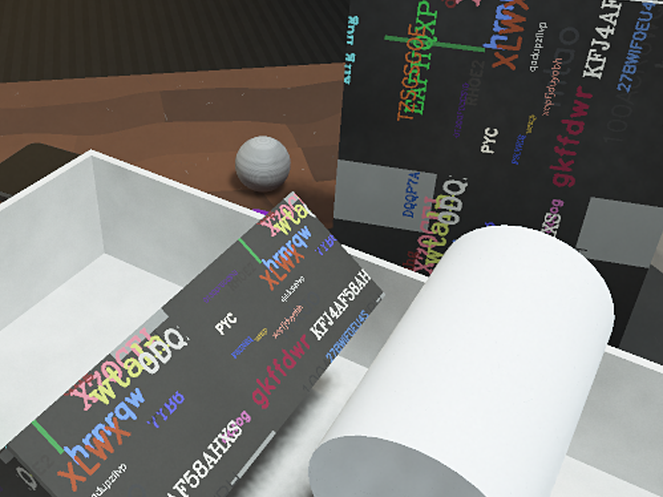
For this image, determine the depth of the ball seen at (262, 164). (in metres) Number only.
Answer:
0.556
The spot at (463, 467) or the spot at (273, 219): which one is farther away from the camera?
Answer:
spot at (273, 219)
Can you measure the ball seen at (262, 164) to the spot at (463, 467)? (in metres) Number only.
Answer:
0.361
